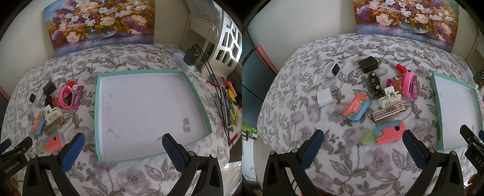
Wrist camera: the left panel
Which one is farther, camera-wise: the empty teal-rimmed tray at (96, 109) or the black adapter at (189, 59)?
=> The black adapter is deeper.
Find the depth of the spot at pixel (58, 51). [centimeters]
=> The spot at pixel (58, 51) sits about 39.4 cm away.
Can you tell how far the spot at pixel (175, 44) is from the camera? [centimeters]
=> Close to 47.3 cm.
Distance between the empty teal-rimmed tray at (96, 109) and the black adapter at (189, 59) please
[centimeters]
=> Roughly 38.9 cm in a straight line.
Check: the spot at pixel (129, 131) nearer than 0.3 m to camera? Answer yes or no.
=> Yes.
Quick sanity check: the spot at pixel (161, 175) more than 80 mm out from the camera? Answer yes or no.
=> Yes.
